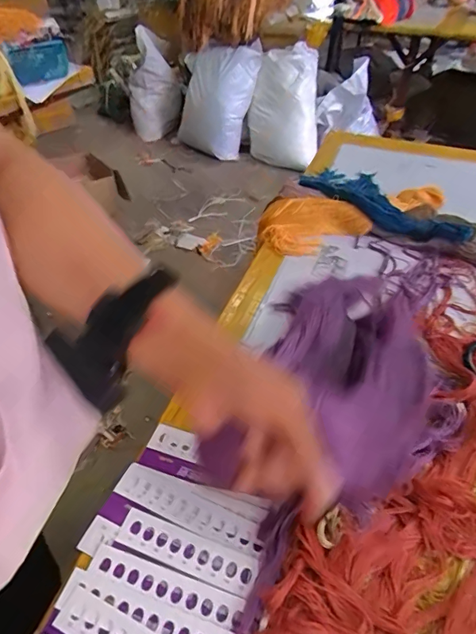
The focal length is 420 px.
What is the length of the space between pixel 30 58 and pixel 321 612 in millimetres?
1897

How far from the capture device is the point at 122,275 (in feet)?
1.00

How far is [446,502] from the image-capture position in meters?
0.38

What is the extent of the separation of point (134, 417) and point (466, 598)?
1.04 meters

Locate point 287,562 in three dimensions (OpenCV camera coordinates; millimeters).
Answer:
(42, 211, 361)

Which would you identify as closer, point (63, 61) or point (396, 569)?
point (396, 569)

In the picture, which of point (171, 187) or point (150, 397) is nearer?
point (150, 397)

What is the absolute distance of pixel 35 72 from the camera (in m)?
1.58

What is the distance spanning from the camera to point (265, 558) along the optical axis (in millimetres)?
371

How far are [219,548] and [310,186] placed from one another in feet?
2.14

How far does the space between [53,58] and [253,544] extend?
1.80 m

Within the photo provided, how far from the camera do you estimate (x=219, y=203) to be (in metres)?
2.38

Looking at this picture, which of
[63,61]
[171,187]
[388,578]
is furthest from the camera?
[171,187]

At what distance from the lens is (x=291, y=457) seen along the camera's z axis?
0.27m

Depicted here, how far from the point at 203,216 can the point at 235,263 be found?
0.51 metres

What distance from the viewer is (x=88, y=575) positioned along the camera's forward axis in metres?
0.36

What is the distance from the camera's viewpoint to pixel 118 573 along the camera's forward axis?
0.36m

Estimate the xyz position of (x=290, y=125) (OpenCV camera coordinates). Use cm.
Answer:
(31.4, -115.6, 253.9)

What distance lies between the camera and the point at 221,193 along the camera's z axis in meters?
2.45

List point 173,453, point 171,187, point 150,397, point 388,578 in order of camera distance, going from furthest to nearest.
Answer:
point 171,187 → point 150,397 → point 173,453 → point 388,578

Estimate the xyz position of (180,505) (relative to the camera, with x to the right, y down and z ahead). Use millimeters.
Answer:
(-55, 180, 402)

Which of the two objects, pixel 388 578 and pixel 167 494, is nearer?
pixel 388 578

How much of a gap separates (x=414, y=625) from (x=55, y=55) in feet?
6.25
